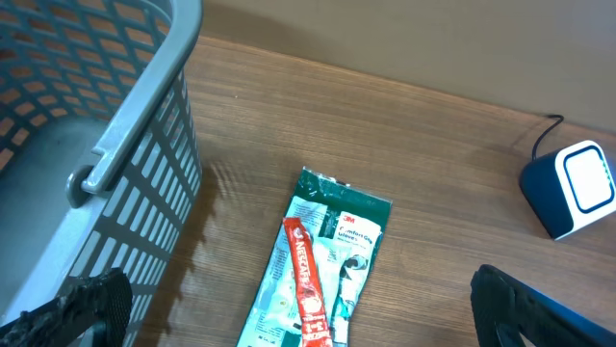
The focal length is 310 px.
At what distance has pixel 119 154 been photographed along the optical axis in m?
0.154

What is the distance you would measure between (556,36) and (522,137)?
17.0 cm

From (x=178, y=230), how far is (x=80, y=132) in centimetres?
22.4

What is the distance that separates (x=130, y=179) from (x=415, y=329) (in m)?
0.375

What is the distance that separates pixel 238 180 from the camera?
45.1 cm

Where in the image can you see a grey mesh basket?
[115,125]

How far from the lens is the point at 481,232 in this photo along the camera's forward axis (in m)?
0.461

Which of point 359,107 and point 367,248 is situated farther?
point 359,107

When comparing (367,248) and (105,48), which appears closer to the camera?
(105,48)

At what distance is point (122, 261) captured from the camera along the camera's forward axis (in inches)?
9.06

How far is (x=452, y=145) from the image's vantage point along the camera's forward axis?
0.514 metres

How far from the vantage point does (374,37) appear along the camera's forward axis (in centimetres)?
48.6

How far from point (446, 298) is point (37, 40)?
55.8 cm

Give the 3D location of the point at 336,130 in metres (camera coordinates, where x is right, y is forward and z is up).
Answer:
(0.043, 0.501, 0.070)

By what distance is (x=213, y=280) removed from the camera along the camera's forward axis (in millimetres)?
396

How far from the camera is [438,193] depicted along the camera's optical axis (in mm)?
478

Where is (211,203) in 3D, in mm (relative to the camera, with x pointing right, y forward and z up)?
(-136, 433, -41)
